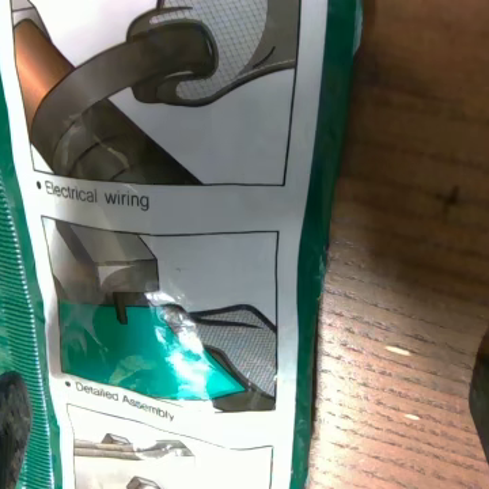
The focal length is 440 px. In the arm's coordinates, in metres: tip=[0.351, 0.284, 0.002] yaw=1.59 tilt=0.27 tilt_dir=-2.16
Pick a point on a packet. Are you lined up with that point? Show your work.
Packet: at (146, 113)
Going straight down, the gripper lands at: (239, 404)
Offset right in the picture ≈ -0.018 m
Offset up in the picture ≈ 0.060 m
Picture right, in the arm's axes = (cos(yaw), sin(yaw)) = (cos(1.59), sin(1.59)) = (-0.019, 1.000)
Picture up, in the arm's axes = (-sin(yaw), cos(yaw)) = (-1.000, -0.019)
Move = offset right × picture right + offset up × picture up = -0.018 × (-0.019, 1.000) + 0.060 × (-1.000, -0.019) = (-0.060, -0.019) m
Target = tip + move = (0.351, 0.284) + (-0.060, -0.019) = (0.291, 0.265) m
Length of the move = √((-0.060)² + (-0.019)²) = 0.063 m
Lined up (within 0.02 m)? 0.063 ≥ 0.02, so no
